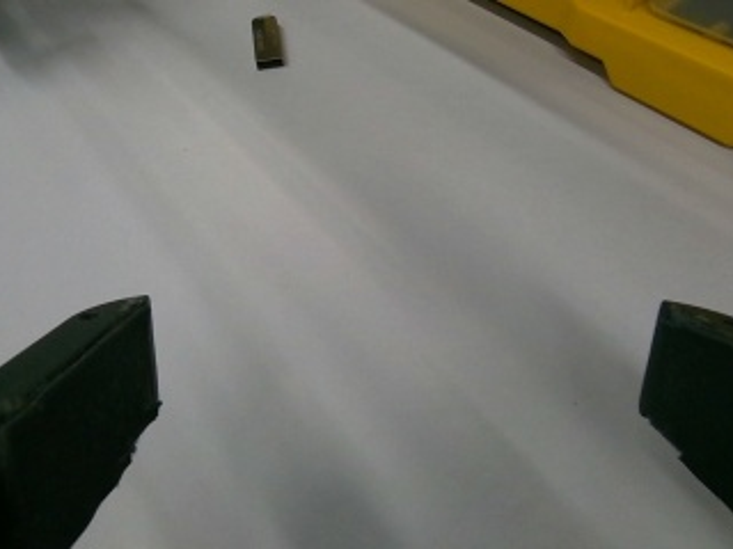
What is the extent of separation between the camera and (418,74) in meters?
0.217

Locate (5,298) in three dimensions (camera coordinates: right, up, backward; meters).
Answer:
(-0.119, -0.008, -0.158)

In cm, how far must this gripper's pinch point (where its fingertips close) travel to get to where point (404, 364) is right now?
3.7

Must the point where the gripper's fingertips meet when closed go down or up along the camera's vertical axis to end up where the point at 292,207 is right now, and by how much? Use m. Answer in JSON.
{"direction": "up", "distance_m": 0.031}

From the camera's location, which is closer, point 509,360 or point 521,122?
point 509,360

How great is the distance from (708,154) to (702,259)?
0.050m

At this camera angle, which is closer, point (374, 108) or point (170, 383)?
point (170, 383)

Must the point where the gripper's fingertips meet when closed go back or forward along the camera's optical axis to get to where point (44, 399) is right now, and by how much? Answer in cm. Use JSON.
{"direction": "back", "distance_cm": 5.6}

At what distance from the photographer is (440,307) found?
0.154 meters

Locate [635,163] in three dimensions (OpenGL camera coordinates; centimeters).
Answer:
(9.8, 4.0, -18.4)

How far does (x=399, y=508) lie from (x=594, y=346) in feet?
0.236

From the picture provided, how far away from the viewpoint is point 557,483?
12.5cm

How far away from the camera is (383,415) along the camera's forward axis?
0.136 meters

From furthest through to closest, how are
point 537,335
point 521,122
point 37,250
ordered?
point 521,122 → point 37,250 → point 537,335

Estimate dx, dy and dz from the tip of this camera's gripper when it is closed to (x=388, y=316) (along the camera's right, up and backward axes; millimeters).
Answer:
(2, -6, -40)

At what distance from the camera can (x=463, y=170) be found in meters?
0.185

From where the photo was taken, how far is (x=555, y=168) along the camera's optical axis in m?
0.184

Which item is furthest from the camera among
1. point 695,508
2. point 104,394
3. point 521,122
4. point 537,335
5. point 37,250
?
point 521,122

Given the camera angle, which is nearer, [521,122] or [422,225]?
[422,225]

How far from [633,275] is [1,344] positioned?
19.8 cm

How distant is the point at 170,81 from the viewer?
0.220 m

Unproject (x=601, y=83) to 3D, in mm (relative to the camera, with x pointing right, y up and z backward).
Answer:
(97, 79, -209)

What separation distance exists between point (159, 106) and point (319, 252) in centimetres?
10.8

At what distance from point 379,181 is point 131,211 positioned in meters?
0.091

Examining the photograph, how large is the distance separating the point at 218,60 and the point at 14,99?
92 mm

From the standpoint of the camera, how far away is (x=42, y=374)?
5.9cm

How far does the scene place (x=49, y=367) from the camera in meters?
0.060
